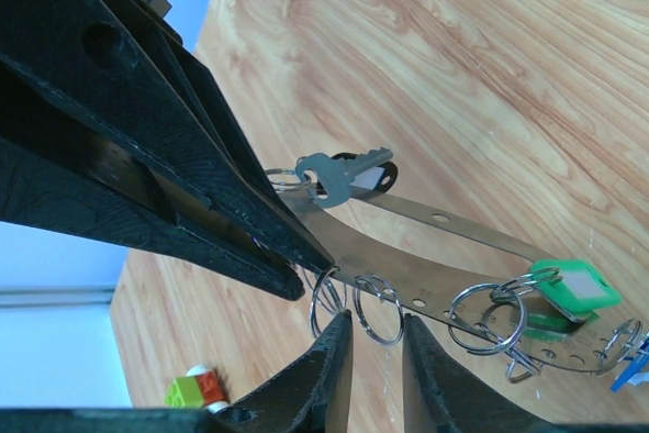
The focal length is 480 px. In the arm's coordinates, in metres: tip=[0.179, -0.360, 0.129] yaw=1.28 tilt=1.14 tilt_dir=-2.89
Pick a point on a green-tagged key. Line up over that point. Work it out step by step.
Green-tagged key: at (579, 293)
Where the gripper would land: (561, 307)
Error right in the picture ≈ 0.038 m
Error up in the picture ≈ 0.009 m
Picture right, in the arm's axes = (cos(yaw), sin(yaw)) = (cos(1.28), sin(1.28)) = (0.287, 0.958)
Picture up, in the arm's axes = (-sin(yaw), cos(yaw)) = (-0.958, 0.287)
Move = error right · picture right + error up · picture up = 0.038 · (0.287, 0.958) + 0.009 · (-0.958, 0.287) = (0.002, 0.039) m
Target = tip + move = (0.179, -0.360) + (0.002, 0.039) = (0.181, -0.321) m
Length of the move = √(0.002² + 0.039²) = 0.039 m
Lined up already (within 0.02 m)? 0.039 ≥ 0.02, so no
